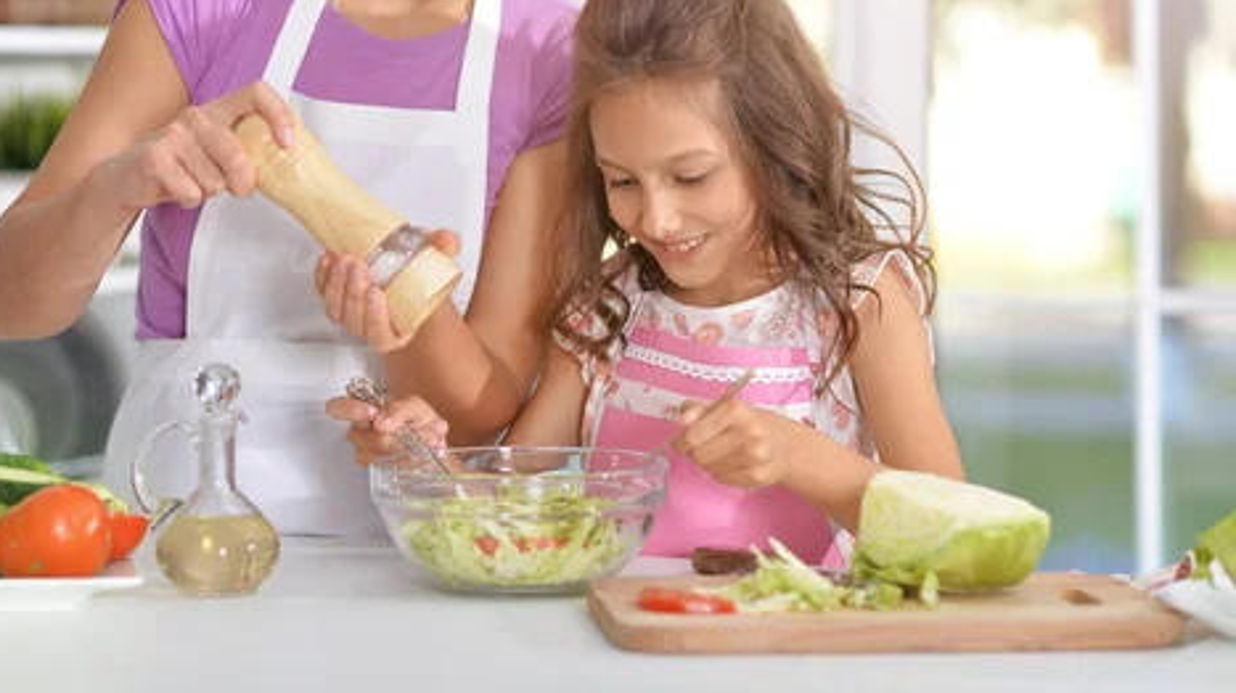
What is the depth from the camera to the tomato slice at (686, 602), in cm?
243.3
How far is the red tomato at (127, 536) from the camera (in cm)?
256.8
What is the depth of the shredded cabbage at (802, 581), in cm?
245.2
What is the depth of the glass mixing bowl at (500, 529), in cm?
254.5
